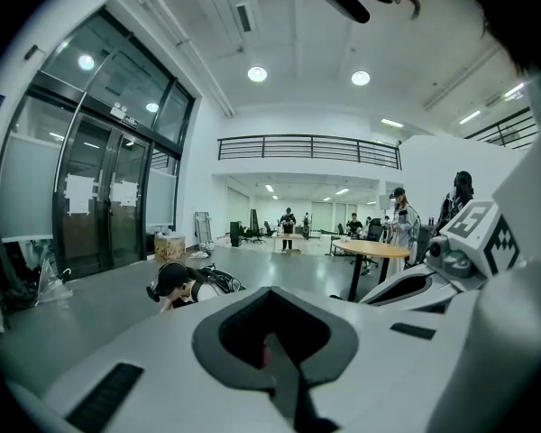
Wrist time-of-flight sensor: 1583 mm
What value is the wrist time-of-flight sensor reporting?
The wrist time-of-flight sensor reports 1583 mm.

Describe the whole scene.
This is a wide fisheye view of a large, bright indoor space with white walls, a grey floor and an upper level behind a dark railing. Several people are around the room, including one bending low on the left, and there are glass doors on the left and a small round table on the right. Pale robot or gripper parts fill the foreground.

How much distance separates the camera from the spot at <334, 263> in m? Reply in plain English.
That's 3.08 m.

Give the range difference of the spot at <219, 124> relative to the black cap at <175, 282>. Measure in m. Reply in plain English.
It's 3.48 m farther away.

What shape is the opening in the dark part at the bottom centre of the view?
It looks roughly like a rounded hexagon or shield, with a dark rim around it.

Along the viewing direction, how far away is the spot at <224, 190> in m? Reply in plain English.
The camera is 5.06 m from the spot at <224, 190>.

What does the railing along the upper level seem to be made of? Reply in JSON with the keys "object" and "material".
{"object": "upper-level railing", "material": "metal"}

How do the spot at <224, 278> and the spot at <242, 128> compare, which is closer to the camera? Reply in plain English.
It's the spot at <224, 278>.

